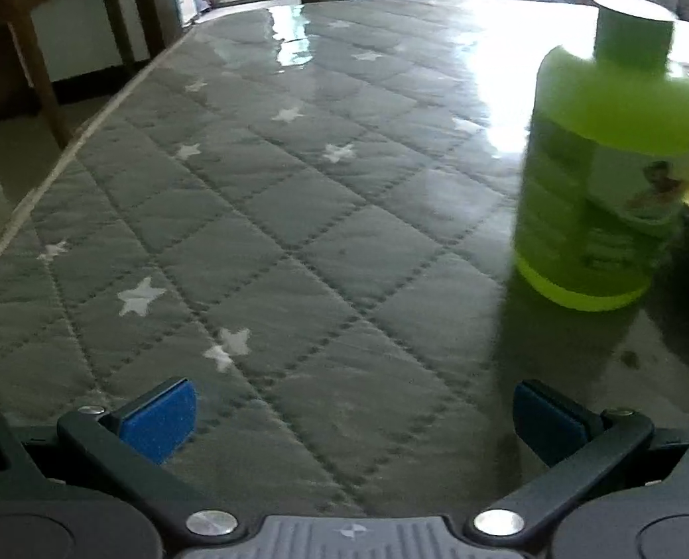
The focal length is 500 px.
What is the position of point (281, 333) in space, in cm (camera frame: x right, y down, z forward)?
(-2.5, 2.1, 19.4)

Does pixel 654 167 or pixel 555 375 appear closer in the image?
pixel 654 167

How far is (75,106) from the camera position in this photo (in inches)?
83.60

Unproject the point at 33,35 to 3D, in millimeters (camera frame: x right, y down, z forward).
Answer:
(-1024, -785, 1230)

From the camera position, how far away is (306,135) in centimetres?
30.6

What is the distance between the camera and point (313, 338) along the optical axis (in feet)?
0.627

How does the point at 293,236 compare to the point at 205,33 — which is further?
the point at 205,33

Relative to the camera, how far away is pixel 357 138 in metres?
0.295

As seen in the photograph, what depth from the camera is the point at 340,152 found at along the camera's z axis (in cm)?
28.6

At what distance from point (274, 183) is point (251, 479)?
0.168m

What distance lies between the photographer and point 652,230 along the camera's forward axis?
145 mm

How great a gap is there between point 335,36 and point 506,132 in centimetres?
24.7

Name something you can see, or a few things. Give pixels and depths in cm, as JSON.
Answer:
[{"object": "wooden side table", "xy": [16, 22], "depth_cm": 116.3}, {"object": "lime-green bottle", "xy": [606, 167], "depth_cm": 13.2}, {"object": "quilted grey table cover", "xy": [235, 207], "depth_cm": 25.7}]

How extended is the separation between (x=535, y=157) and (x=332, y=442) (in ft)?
0.388

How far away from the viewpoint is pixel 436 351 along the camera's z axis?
0.181 m

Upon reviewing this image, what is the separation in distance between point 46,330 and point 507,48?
420 millimetres

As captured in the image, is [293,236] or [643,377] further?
[293,236]

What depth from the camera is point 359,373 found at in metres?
0.178
